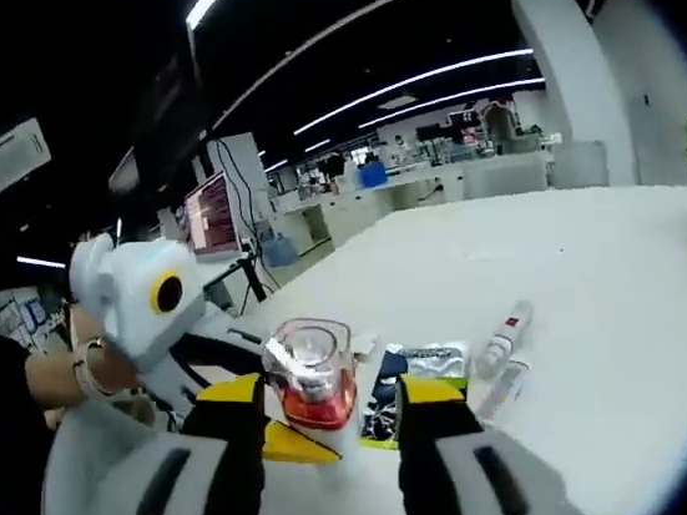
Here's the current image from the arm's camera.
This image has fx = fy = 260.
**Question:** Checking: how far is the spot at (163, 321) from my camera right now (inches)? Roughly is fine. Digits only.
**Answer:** 5

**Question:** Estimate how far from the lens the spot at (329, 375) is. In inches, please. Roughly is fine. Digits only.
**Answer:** 4

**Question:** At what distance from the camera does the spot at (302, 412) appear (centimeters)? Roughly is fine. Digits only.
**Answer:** 11

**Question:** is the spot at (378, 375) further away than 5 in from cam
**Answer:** yep

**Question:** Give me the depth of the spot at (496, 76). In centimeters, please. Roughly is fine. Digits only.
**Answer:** 367

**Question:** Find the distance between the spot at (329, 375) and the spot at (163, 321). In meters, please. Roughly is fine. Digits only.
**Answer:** 0.10

